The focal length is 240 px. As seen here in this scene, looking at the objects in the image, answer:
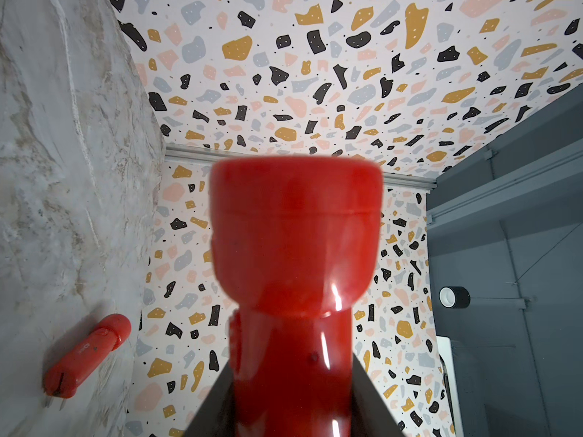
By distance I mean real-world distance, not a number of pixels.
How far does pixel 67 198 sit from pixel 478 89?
2.633 feet

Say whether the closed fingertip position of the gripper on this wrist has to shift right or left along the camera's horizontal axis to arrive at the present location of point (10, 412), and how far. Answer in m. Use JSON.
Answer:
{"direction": "left", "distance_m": 0.263}

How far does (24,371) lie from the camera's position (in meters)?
0.23

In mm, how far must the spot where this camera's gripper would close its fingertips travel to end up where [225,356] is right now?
651

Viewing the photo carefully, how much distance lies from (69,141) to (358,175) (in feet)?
1.19

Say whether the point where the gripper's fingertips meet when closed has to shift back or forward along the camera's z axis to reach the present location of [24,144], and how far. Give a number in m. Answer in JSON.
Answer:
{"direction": "forward", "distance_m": 0.133}

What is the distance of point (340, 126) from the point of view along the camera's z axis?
677mm

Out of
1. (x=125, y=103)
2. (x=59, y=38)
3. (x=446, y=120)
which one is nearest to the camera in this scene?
(x=59, y=38)

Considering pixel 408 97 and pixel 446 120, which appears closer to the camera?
pixel 408 97

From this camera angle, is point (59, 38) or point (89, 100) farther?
point (89, 100)

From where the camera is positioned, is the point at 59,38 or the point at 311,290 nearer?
the point at 311,290

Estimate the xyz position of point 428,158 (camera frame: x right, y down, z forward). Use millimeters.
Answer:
(465, -190, 841)

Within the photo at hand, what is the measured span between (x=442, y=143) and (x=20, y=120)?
2.982ft

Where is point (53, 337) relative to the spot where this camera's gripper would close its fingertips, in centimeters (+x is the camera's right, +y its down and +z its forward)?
(-27.2, 7.4, 17.9)

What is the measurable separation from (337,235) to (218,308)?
68.6cm

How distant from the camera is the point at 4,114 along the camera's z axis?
0.672ft

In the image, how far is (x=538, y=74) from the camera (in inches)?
21.89

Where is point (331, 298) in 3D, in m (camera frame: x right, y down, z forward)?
(0.010, 0.019, 0.061)

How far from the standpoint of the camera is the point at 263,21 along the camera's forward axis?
0.43 m

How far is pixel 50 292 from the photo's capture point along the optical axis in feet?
0.87

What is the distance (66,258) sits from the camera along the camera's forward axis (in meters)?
0.29

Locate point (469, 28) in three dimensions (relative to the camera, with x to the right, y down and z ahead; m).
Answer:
(0.320, -0.319, 0.453)

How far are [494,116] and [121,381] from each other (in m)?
1.06

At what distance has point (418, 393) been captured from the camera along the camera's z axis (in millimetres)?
777

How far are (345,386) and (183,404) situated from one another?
711 millimetres

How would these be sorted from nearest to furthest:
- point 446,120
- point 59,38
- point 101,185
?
point 59,38 → point 101,185 → point 446,120

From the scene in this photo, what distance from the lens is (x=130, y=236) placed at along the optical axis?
0.47 meters
